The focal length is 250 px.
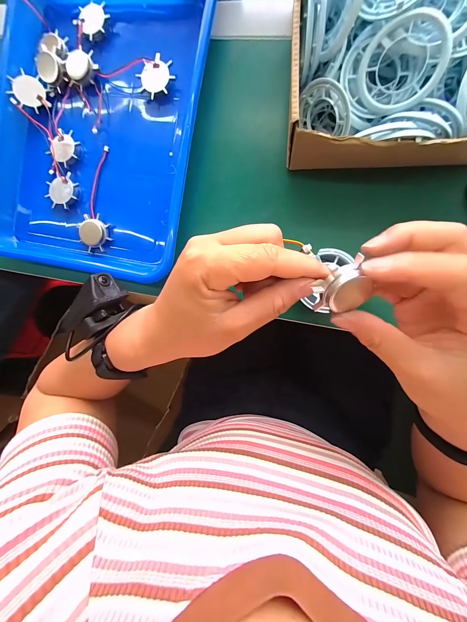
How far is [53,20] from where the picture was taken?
291 mm

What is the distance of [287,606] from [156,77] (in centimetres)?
44.8

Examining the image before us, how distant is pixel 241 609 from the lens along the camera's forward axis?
5.25 inches

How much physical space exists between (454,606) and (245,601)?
5.12 inches

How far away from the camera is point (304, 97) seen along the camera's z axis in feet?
0.676

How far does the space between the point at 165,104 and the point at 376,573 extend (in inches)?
18.18

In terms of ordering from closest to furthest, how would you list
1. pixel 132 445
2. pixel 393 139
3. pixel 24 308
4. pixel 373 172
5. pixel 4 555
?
1. pixel 4 555
2. pixel 393 139
3. pixel 373 172
4. pixel 24 308
5. pixel 132 445

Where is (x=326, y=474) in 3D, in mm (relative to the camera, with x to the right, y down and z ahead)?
(82, 142, 223)

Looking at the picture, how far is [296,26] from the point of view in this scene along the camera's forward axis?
0.181 meters

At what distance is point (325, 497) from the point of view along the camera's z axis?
20.5cm

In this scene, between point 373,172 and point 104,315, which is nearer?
point 104,315

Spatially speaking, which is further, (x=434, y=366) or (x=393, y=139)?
(x=393, y=139)

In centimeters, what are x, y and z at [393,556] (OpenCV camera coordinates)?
(10.9, 16.5, 17.5)

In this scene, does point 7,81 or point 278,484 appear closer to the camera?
point 278,484

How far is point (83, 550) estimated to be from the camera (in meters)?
0.148

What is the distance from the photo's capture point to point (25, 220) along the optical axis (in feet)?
1.056

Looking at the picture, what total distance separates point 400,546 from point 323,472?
6.2 cm

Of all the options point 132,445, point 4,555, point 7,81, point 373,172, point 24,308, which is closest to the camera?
point 4,555

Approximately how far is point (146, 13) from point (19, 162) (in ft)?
0.765

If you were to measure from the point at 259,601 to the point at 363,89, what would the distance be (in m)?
0.347

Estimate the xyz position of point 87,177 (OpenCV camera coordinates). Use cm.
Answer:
(-18.7, -17.2, 30.6)

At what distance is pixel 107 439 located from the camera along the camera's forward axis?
0.852ft

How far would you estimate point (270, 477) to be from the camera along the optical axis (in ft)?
0.694
